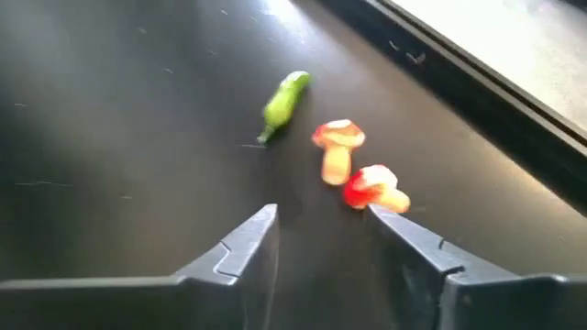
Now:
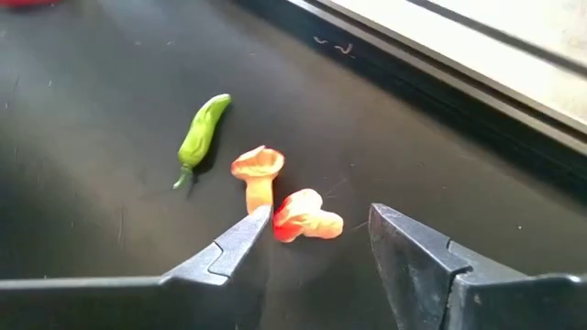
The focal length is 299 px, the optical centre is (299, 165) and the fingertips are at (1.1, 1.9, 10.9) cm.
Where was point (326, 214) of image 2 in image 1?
[396, 191]
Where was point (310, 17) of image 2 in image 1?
[387, 22]
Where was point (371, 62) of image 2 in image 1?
[437, 72]
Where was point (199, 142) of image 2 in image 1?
[284, 106]
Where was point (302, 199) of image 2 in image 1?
[376, 172]
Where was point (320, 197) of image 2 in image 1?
[393, 174]
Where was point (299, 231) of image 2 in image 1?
[375, 199]
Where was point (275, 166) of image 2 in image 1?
[357, 139]
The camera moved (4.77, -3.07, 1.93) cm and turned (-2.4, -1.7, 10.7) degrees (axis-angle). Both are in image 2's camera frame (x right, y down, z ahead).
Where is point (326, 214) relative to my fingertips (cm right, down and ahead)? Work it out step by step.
In image 1: (396, 191)
Lens distortion: small
With the camera's turn undone = (396, 191) rotated by (2.4, 1.7, -10.7) degrees = (408, 159)
Shift in x = 408 - 326 = 82 px
Pixels from centre = 408 - 299 = 109 px
Depth = (focal length * move right - pixels from centre * move ahead) / shift = (299 * 4.77 - 109 * 1.93) / 82 = (1426.23 - 210.37) / 82 = 1215.86 / 82 = 14.8 cm
Right of the camera = (x - centre x) * depth / focal length = (326 - 299) * 14.8 / 299 = 1.3 cm
Down from the camera = (y - centre y) * depth / focal length = (214 - 165) * 14.8 / 299 = 2.4 cm
From the fingertips = (right, down, depth) - fingertips = (1.3, 2.4, 14.8) - (1.1, 1.9, 10.9) = (0.2, 0.5, 3.9) cm
Between the fingers? no
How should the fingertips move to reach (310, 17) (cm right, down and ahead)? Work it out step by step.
In image 1: (387, 22)
Lens distortion: small
With the camera's turn undone = (387, 22) rotated by (2.4, 1.7, -10.7) degrees = (369, -10)
Shift in x = 369 - 310 = 59 px
Pixels from centre = 369 - 299 = 70 px
Depth = (focal length * move right - pixels from centre * move ahead) / shift = (299 * 4.77 - 70 * 1.93) / 59 = (1426.23 - 135.1) / 59 = 1291.13 / 59 = 21.9 cm
Right of the camera = (x - centre x) * depth / focal length = (310 - 299) * 21.9 / 299 = 0.8 cm
Down from the camera = (y - centre y) * depth / focal length = (17 - 165) * 21.9 / 299 = -10.8 cm
From the fingertips = (right, down, depth) - fingertips = (0.8, -10.8, 21.9) - (1.1, 1.9, 10.9) = (-0.3, -12.7, 11.0) cm
Between the fingers? no
